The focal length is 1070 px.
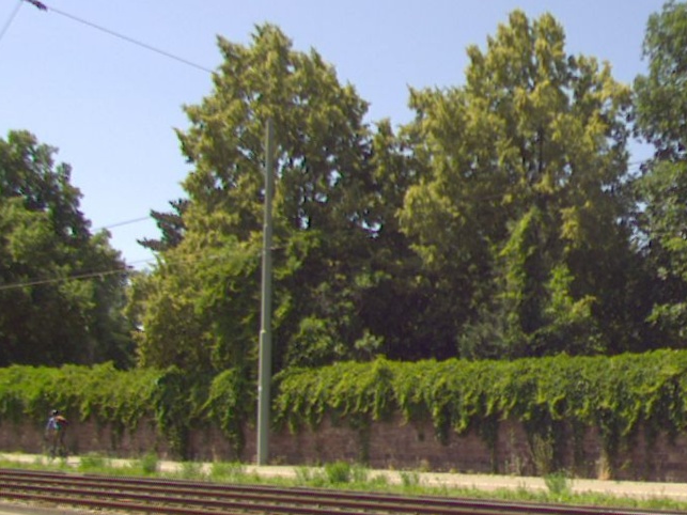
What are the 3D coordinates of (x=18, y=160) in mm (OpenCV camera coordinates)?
(-18809, -5327, 68201)

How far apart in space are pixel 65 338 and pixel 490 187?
3229 cm

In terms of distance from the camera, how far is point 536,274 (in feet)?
96.5

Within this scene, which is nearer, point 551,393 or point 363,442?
point 551,393

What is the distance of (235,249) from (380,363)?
640cm

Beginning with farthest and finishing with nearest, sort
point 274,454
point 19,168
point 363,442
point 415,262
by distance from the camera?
point 19,168 → point 415,262 → point 274,454 → point 363,442

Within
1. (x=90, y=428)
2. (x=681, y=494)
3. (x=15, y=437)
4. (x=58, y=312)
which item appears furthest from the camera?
(x=58, y=312)

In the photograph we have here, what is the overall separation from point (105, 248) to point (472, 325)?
4084cm

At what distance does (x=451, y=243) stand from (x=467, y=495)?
15.7 metres

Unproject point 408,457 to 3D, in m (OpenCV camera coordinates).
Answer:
(1.81, 5.39, 29.27)

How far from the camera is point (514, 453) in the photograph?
2627 centimetres

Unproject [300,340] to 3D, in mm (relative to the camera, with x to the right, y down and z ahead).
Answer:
(-1266, 2580, 34338)

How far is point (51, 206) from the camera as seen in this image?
6886 cm

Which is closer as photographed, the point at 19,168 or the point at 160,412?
the point at 160,412

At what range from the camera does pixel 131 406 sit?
3953 cm

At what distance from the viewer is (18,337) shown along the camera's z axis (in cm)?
6007

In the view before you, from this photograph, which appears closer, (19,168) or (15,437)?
(15,437)

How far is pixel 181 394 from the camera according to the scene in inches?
1468

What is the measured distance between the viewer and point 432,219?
35.0 meters

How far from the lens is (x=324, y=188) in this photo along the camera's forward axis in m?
42.5

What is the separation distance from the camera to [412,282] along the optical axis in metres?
36.7

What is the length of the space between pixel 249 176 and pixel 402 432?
1342cm

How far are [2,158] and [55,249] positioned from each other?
11.2 metres
